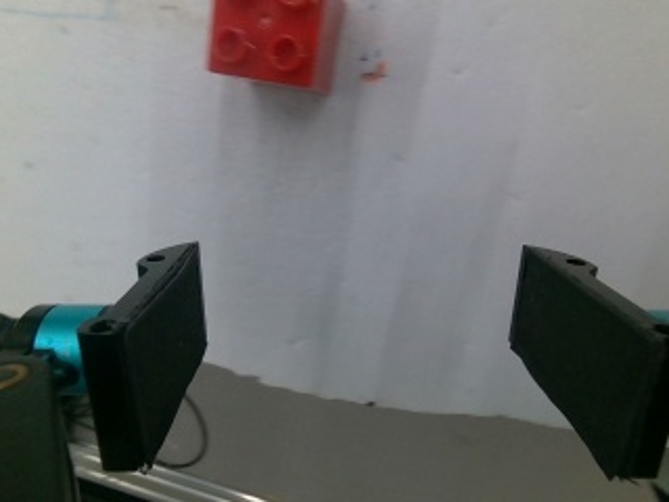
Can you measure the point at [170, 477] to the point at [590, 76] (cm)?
About 24.0 cm apart.
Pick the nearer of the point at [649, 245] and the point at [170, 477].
The point at [649, 245] is in front.
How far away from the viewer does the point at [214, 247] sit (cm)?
Looks like 18.2 cm.
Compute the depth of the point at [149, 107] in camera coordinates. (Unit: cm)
Around 17.3 cm.
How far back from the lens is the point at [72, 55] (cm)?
17.3 cm or so.
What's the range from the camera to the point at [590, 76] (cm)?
About 15.0 cm from the camera.
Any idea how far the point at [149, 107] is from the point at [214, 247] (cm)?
roughly 6.0 cm
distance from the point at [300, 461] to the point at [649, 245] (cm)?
16.0 cm
